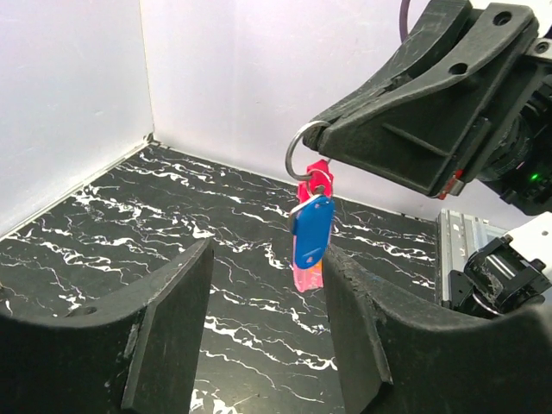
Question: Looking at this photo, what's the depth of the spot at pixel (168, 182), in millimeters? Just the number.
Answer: 740

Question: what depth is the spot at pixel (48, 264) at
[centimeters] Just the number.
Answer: 53.3

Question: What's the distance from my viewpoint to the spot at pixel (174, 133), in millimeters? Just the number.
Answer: 894

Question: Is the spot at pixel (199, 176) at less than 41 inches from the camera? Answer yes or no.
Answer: yes

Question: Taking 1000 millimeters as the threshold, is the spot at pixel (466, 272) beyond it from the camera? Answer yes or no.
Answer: no

